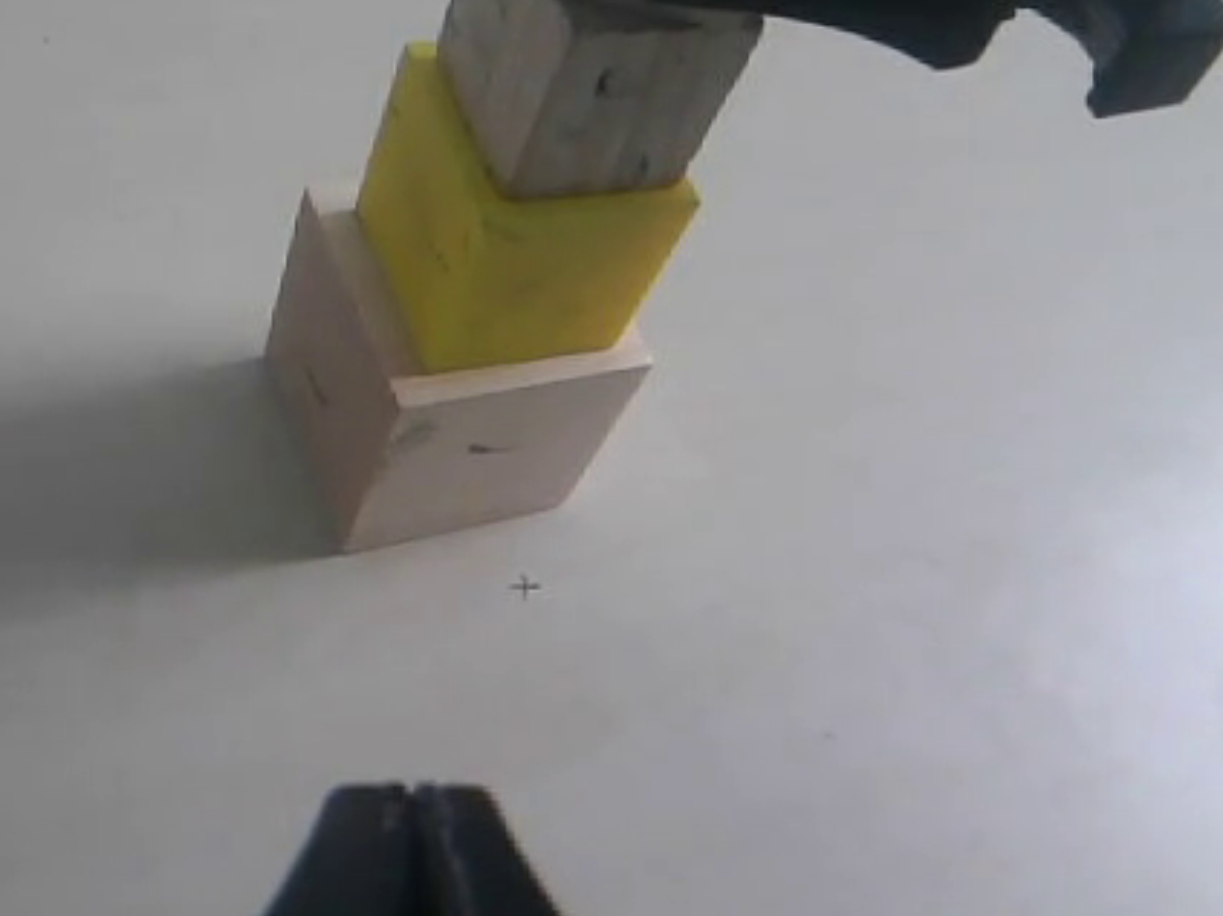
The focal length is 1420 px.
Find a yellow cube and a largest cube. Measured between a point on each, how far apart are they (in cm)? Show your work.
Yellow cube: pixel (507, 281), depth ≈ 35.4 cm
Largest cube: pixel (423, 455), depth ≈ 39.7 cm
Offset in the image plane ≈ 4.6 cm
Depth offset = 39.7 − 35.4 = 4.3 cm
Straight-line distance = √(offset in the image plane² + depth offset²) = √(4.6² + 4.3²) = 6.3 cm
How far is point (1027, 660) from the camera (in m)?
0.474
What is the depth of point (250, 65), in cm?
54.1
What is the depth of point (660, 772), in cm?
42.0
